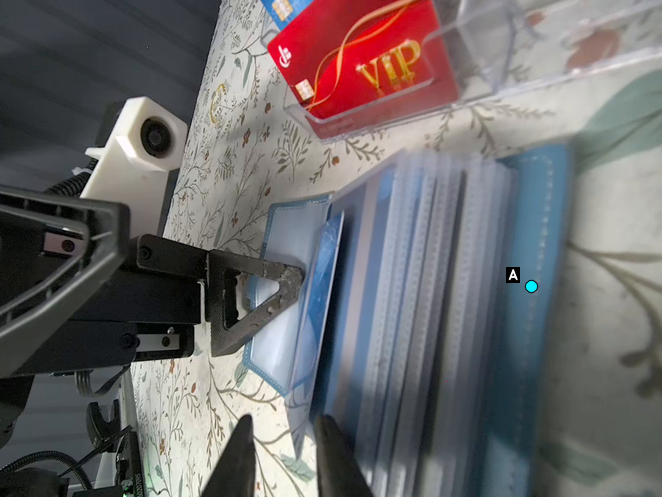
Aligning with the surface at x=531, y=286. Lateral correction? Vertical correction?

6.3 centimeters right / 4.8 centimeters up

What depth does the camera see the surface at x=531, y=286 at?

7.5 centimeters

